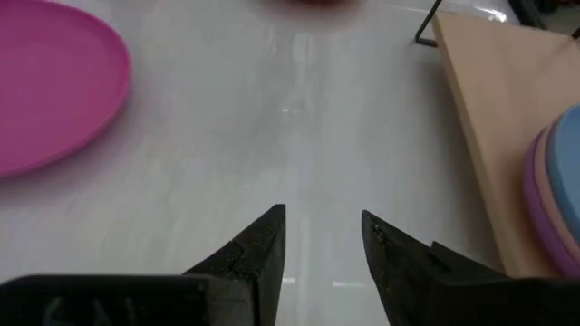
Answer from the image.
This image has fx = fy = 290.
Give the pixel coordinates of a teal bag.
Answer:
I don't see the teal bag anywhere in the frame.
